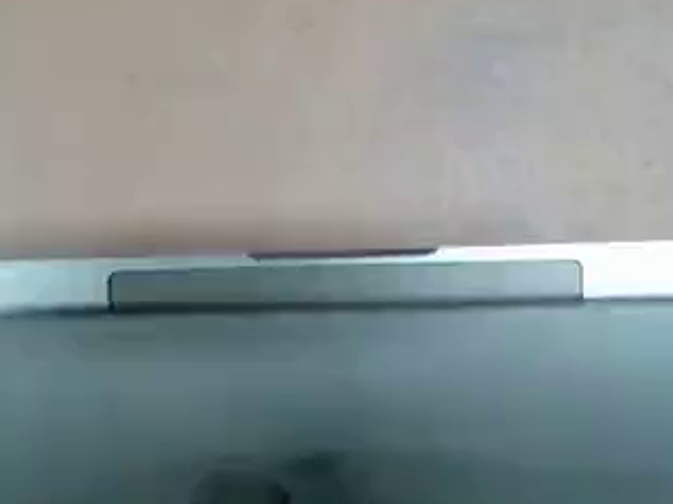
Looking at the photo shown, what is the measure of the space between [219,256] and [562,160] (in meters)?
0.104

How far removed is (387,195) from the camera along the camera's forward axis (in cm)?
24.8

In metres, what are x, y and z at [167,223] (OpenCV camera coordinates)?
(-0.050, -0.008, 0.251)

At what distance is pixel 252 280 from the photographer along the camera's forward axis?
24.5cm

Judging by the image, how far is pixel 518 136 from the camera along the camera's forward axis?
24.5cm

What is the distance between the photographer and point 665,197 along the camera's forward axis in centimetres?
24.4

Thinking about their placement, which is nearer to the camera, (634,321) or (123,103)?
(634,321)

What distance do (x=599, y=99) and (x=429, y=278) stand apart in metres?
0.071

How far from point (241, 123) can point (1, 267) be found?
3.27 inches

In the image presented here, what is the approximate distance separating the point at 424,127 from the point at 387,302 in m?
0.052

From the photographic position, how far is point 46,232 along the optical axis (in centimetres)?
25.3

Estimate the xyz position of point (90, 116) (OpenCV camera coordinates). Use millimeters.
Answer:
(-73, -40, 251)

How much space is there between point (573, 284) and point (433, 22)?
0.086 meters

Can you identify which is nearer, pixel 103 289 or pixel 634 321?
pixel 634 321

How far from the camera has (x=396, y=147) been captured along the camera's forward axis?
24.7cm

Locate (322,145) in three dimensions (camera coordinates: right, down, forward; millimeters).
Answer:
(-4, -31, 248)

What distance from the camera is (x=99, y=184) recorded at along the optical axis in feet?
0.827

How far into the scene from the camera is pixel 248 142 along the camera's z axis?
0.249m

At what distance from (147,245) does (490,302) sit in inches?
4.01

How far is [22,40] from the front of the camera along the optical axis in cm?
25.1
